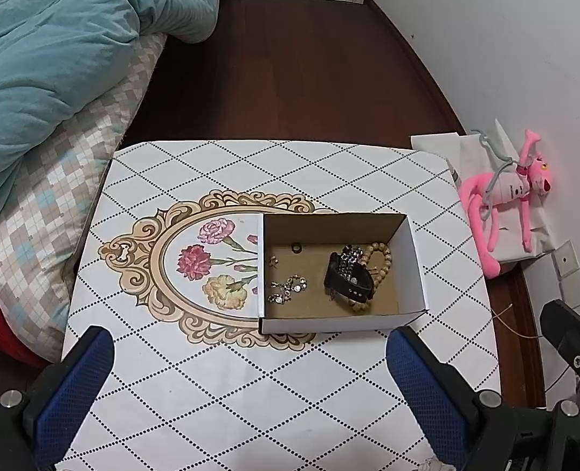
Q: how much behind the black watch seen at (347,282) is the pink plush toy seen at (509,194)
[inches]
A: around 16.3 inches
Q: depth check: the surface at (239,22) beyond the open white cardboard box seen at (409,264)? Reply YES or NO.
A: YES
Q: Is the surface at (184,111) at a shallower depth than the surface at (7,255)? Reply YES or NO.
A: NO
